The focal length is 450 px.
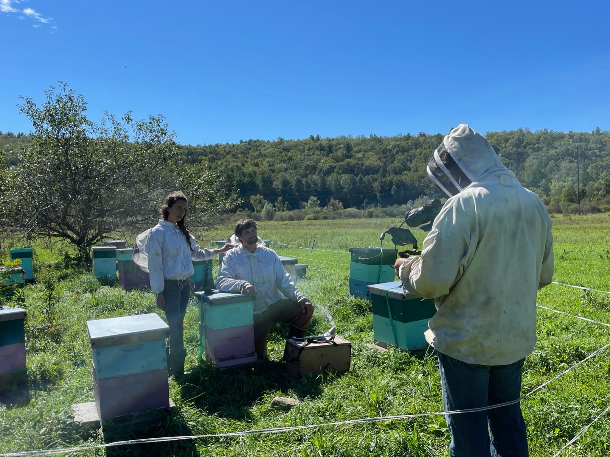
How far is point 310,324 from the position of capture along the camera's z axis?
5715 mm

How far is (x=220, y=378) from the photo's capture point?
402 cm

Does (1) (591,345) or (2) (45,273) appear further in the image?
(2) (45,273)

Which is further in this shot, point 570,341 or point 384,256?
point 384,256

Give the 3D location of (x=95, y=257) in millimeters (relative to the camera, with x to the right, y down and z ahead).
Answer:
(-4303, 607, 9165)

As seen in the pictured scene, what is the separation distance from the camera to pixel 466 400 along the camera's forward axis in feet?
6.46

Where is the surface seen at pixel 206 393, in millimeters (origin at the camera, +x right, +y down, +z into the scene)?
(-845, 1412, 3805)

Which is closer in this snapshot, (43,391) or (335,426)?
(335,426)

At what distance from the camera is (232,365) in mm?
4125

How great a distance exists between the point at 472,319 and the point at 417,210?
78cm

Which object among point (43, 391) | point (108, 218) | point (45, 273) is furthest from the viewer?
point (108, 218)

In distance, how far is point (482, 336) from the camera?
191 cm

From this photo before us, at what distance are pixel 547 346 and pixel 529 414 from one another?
1.59m

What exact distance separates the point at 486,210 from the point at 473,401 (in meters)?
0.84

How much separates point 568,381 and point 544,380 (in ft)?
0.66

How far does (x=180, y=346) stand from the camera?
13.9 feet

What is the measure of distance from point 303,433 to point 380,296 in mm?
1943

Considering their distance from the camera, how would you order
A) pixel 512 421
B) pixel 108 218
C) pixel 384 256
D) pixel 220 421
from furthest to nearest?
pixel 108 218 > pixel 384 256 > pixel 220 421 > pixel 512 421

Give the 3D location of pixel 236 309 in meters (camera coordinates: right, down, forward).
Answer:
(-0.63, 0.74, 4.09)

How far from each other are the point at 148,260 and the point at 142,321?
0.97 meters

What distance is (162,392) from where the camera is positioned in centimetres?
313

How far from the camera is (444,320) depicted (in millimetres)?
2017

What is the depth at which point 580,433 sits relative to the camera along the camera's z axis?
2.82 metres
